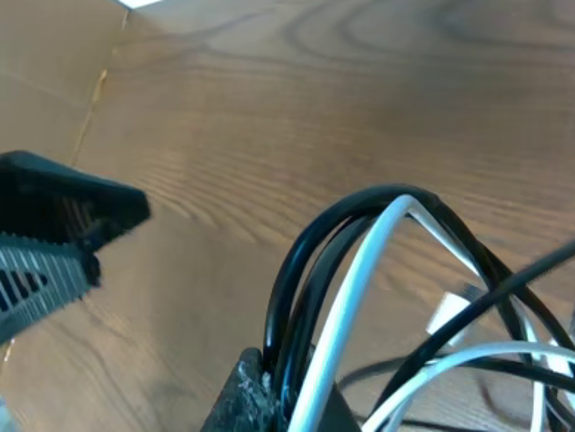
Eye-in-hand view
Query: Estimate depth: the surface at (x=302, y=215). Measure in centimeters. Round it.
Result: 48 centimeters
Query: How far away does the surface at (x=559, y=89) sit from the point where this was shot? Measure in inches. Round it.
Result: 14 inches
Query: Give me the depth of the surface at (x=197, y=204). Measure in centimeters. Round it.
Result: 61 centimeters
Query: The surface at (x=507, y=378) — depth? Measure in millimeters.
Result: 320 millimeters
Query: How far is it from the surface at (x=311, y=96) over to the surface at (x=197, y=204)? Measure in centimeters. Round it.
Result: 20 centimeters
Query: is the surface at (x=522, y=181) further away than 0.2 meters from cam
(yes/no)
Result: yes
